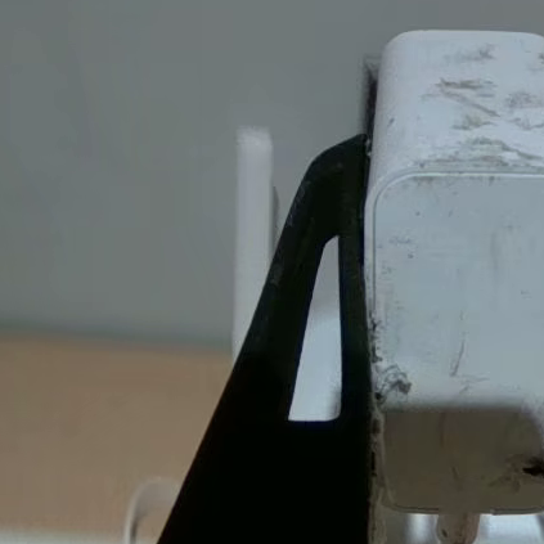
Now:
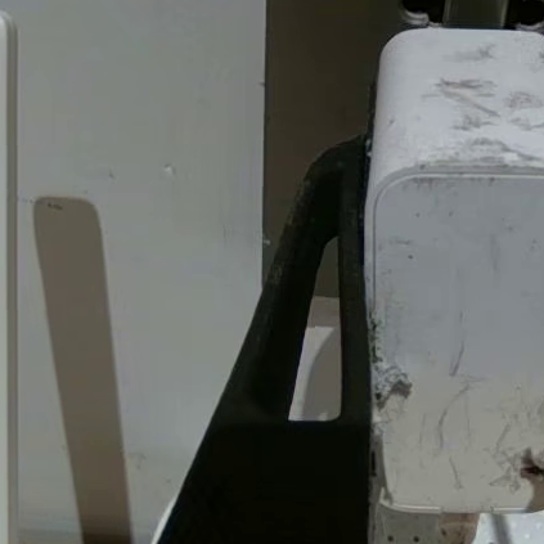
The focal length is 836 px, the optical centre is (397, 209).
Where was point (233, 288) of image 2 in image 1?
hidden
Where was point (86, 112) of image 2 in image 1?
[321, 134]
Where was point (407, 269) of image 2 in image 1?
moved
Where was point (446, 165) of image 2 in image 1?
moved
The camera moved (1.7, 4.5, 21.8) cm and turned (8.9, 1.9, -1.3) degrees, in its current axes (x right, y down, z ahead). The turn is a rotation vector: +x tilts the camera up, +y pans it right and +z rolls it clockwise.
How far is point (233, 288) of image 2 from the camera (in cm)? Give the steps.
In image 1: hidden, so can't triangulate
Depth by eye ~ 20.5 cm
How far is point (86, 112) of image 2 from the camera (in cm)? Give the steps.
In image 1: (321, 134)
Lens distortion: small
Corrected for the turn = (321, 134) rotated by (-8.9, -1.9, 1.3) degrees = (293, 262)
Parallax in x = 293 - 86 = 207 px
Pixels from centre = 293 - 397 = -104 px
Depth = (focal length * move right - pixels from centre * move ahead) / parallax = (836 * 1.7 - (-104) * 21.8) / 207 = (1421.2 - (-2267.2)) / 207 = 3688.4 / 207 = 17.8 cm
